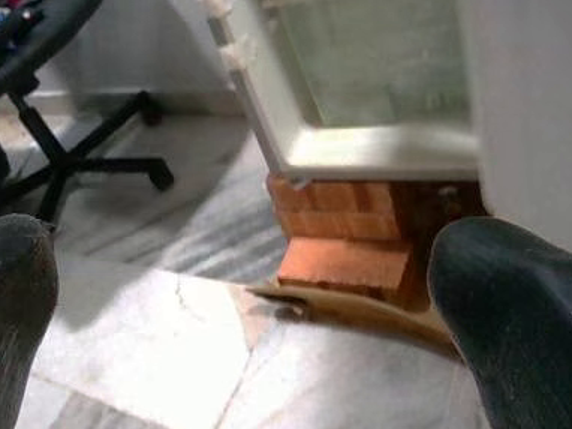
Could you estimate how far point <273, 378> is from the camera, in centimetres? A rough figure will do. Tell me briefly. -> Depth: 97 centimeters.
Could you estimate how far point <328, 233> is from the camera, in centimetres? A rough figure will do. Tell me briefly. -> Depth: 104 centimeters.
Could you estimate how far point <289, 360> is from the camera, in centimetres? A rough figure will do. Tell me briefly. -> Depth: 98 centimeters.
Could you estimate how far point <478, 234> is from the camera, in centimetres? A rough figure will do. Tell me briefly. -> Depth: 9 centimeters.
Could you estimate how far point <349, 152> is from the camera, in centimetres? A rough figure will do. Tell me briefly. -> Depth: 92 centimeters.
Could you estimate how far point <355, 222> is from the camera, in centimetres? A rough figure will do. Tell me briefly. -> Depth: 101 centimeters.
